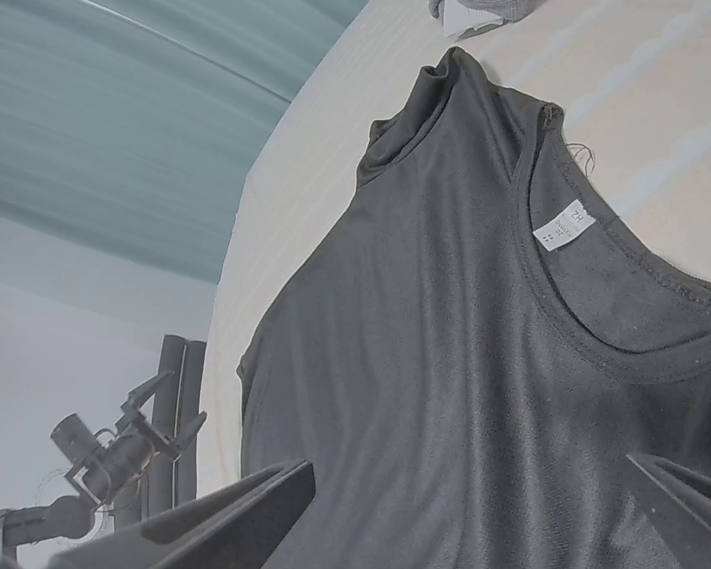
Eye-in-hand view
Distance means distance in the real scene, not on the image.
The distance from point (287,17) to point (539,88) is 145.4cm.
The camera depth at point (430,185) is 26.0cm.
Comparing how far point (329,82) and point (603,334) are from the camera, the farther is point (329,82).
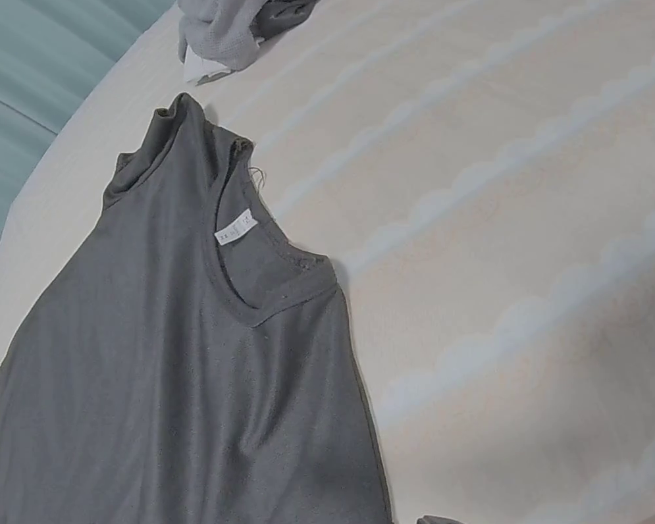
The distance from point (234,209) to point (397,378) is 17.9cm.
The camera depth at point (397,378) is 15.3cm.
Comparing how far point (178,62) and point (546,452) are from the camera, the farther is point (178,62).
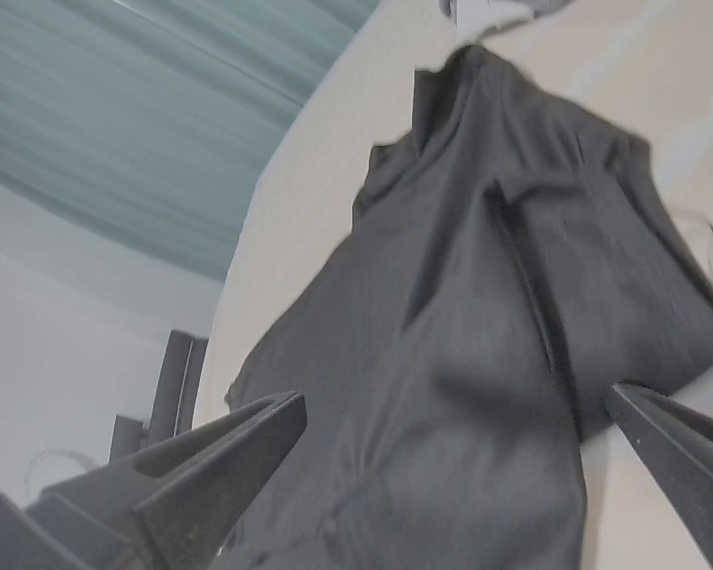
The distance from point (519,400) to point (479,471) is 3.5cm.
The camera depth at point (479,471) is 12.6cm.
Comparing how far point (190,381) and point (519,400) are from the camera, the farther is point (190,381).
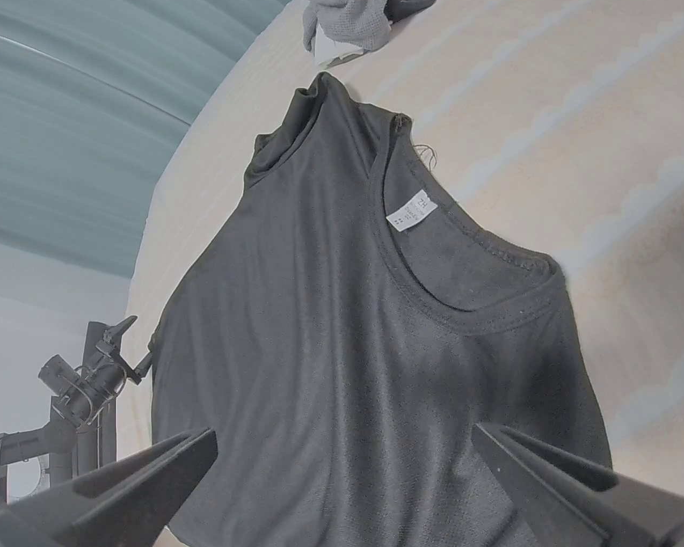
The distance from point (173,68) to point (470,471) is 172.7cm.
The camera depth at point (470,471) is 10.9cm.
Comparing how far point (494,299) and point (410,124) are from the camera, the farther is point (410,124).
